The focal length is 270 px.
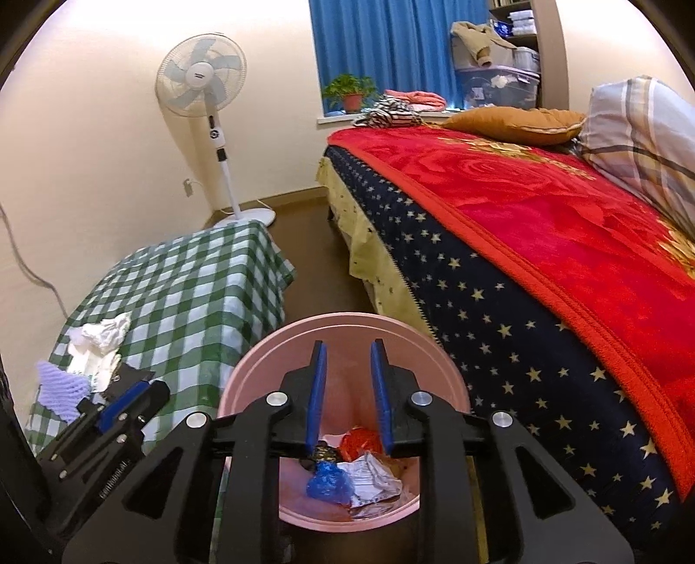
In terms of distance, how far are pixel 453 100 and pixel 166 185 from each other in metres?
2.33

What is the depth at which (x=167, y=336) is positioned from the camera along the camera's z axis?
1.023 ft

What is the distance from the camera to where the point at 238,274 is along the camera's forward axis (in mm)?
403

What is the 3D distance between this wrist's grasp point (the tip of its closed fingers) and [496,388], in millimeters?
137

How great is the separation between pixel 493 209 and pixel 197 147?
5.290 ft

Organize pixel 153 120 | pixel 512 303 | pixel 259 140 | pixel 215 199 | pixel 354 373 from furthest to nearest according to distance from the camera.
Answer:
pixel 215 199 > pixel 259 140 > pixel 153 120 > pixel 354 373 > pixel 512 303

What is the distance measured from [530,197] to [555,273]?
134mm

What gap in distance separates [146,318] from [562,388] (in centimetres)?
51.5

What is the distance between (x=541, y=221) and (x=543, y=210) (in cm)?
2.8

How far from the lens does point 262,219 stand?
4.483 feet

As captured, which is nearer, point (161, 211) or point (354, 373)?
point (354, 373)

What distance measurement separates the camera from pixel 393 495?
0.30 meters

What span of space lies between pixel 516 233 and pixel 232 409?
1.055 feet

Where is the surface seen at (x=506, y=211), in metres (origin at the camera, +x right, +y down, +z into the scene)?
(0.154, -0.071, 0.218)

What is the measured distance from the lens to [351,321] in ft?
1.09

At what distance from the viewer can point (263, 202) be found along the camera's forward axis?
1536mm

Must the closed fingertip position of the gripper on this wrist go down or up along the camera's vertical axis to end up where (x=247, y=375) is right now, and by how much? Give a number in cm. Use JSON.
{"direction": "down", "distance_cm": 6.8}

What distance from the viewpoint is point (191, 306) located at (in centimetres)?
35.4

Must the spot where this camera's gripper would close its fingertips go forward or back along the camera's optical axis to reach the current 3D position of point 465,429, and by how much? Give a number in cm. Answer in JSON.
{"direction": "back", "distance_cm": 6.1}

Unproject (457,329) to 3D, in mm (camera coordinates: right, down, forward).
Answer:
(105, 42, 237)

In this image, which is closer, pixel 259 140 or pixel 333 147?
pixel 333 147

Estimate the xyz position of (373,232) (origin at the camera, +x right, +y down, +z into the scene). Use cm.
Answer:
(4.6, -8.9, 44.4)

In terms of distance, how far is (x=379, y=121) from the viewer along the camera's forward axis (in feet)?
2.61

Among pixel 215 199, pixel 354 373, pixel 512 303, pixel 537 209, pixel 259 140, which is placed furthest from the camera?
pixel 215 199

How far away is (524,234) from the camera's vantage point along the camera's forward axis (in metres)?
0.19

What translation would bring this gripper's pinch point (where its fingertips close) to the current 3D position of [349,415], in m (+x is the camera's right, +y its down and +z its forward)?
(0.004, 0.194, 0.305)
